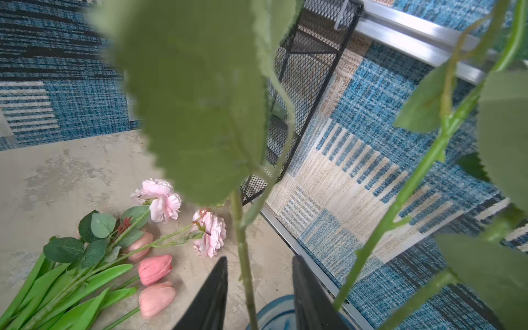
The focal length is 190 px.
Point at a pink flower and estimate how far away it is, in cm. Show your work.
Pixel: (156, 297)
Edge pixels: (150, 286), (162, 309)
Span in pixels = √((162 − 150)² + (309 − 286)²) = 26 px
True span ≈ 3.4 cm
Depth = focal length × true span ÷ span in pixels = 190 × 3.4 ÷ 26 = 24.8 cm
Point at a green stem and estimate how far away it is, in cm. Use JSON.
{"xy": [136, 310], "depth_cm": 25.8}
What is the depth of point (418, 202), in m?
0.272
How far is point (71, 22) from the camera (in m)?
0.356
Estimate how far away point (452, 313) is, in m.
0.276
